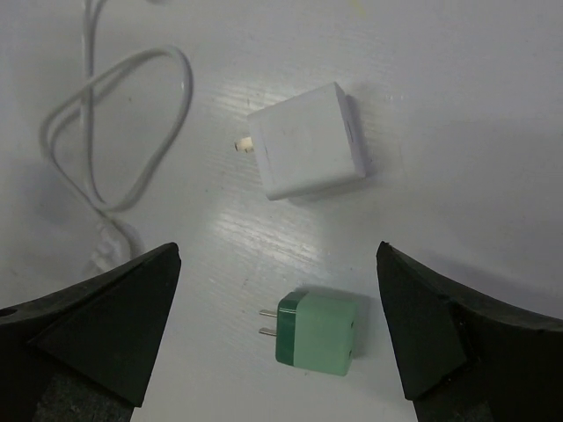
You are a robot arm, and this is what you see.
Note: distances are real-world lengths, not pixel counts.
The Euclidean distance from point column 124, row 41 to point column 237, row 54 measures 4.2 inches.
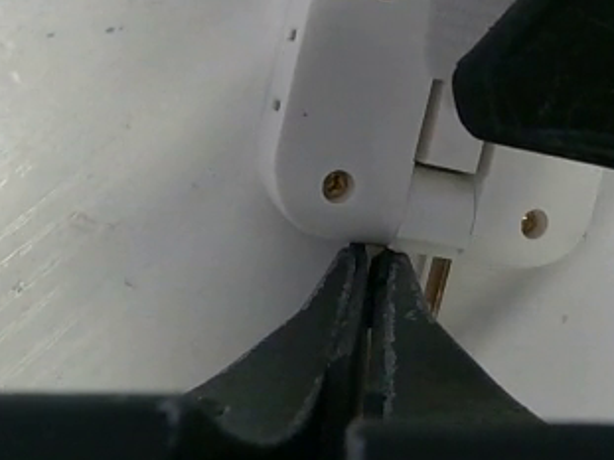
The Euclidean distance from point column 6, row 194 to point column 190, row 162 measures 1.2 inches.
